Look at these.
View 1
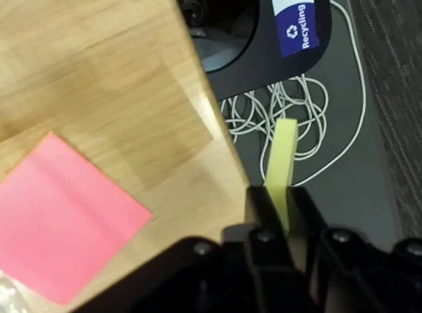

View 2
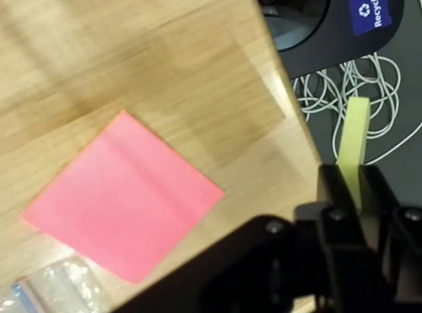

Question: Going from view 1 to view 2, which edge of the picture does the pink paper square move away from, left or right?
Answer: left

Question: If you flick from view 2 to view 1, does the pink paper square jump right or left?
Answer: left

